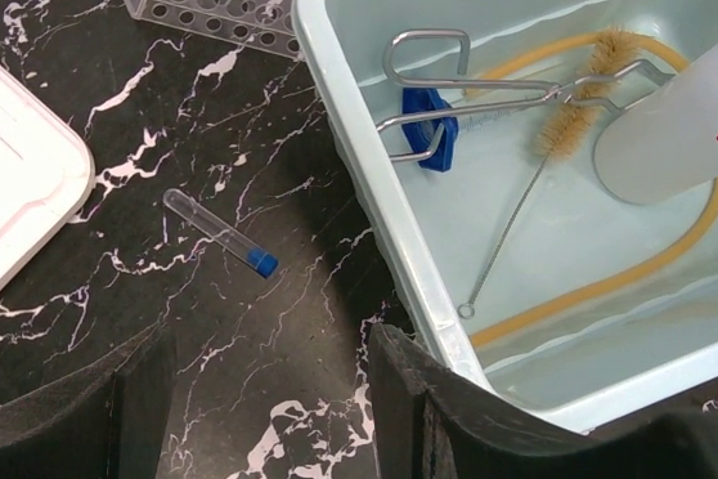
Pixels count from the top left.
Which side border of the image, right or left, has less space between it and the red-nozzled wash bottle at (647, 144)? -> right
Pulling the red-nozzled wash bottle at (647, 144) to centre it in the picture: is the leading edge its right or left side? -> left
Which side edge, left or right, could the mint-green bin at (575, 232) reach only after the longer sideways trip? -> left
